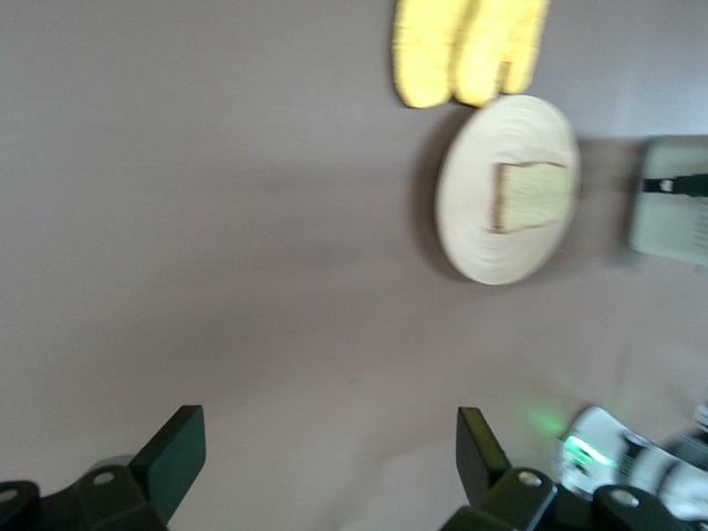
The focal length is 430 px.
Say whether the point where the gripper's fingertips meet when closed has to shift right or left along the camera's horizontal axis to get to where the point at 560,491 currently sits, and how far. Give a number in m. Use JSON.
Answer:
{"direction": "right", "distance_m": 0.061}

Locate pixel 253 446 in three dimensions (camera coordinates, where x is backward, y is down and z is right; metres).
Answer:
(-0.624, 0.257, -0.151)

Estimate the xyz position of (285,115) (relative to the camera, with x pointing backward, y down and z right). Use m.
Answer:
(-0.526, -0.190, -0.088)

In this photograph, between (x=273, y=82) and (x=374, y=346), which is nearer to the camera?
(x=273, y=82)

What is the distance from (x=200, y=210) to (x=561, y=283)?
716 mm

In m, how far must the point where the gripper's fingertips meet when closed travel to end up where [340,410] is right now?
0.544

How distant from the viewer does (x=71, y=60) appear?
413 mm

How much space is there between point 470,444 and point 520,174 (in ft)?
2.109

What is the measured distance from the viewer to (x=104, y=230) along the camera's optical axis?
1.516 ft

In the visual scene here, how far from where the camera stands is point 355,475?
733mm

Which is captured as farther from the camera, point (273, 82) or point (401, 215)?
point (401, 215)

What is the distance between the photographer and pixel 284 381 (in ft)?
2.037

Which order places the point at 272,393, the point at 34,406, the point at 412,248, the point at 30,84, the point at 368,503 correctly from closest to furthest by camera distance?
the point at 30,84 → the point at 34,406 → the point at 272,393 → the point at 412,248 → the point at 368,503

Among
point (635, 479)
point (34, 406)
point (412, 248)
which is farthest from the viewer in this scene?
point (635, 479)

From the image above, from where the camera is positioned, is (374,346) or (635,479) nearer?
(374,346)

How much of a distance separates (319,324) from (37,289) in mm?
338

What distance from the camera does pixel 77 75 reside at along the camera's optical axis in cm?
41.8

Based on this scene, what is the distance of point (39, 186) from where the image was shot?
42.5 cm

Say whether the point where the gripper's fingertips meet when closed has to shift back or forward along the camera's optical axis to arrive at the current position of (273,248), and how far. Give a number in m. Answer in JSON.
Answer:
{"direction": "forward", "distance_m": 0.397}

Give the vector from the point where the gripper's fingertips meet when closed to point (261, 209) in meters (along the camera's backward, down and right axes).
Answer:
(-0.377, -0.139, -0.111)

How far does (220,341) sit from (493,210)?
47.0cm

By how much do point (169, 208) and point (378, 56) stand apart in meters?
0.331

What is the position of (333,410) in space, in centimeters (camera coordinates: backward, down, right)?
(-67.7, 22.2, -3.8)

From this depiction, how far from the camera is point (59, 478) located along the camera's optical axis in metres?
0.506

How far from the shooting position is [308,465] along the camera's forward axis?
68.0 centimetres

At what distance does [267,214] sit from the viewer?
0.546 m

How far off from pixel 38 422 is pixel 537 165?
0.772 metres
